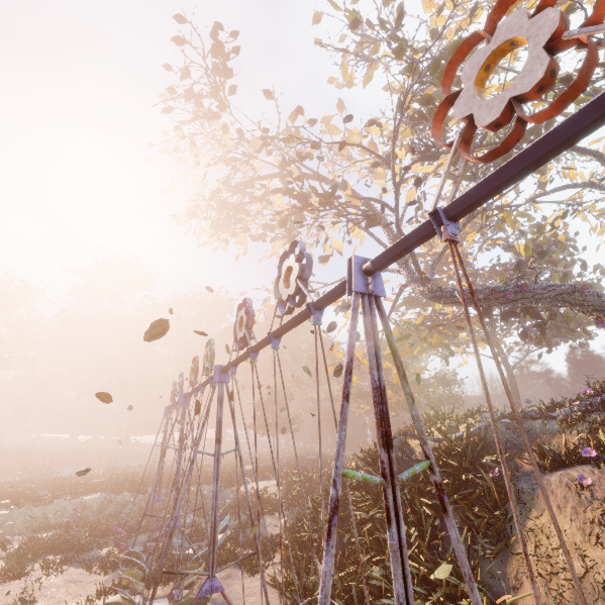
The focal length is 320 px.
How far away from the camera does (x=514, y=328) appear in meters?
45.9

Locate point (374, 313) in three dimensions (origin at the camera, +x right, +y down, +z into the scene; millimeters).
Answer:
(724, 114, 3253)

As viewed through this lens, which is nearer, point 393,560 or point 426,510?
point 393,560

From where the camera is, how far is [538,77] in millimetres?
2008

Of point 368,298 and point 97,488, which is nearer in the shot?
point 368,298

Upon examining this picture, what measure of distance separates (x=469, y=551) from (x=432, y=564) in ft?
3.16

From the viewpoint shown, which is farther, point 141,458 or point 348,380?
point 141,458

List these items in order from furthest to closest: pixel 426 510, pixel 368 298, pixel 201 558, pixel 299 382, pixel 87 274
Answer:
pixel 87 274, pixel 299 382, pixel 201 558, pixel 426 510, pixel 368 298

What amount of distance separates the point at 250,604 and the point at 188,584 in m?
1.94

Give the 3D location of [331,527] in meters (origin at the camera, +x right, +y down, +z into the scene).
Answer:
(0.21, 1.63, 2.33)

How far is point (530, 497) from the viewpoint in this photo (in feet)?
28.1

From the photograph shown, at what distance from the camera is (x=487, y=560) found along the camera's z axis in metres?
8.08

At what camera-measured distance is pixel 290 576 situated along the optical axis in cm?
1008

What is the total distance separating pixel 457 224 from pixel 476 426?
12.4 m

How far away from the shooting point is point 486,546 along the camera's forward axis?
8342 mm

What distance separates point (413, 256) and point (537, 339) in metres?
14.1

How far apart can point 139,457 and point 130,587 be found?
56.0 metres

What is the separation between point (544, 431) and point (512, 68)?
67.8ft

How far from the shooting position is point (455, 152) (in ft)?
8.17

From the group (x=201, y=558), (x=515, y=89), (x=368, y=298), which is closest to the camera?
(x=515, y=89)

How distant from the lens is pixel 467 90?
249cm

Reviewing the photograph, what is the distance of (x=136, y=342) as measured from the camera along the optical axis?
60816mm

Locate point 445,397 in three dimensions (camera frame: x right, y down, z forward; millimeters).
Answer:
(20397, 13517, 45749)
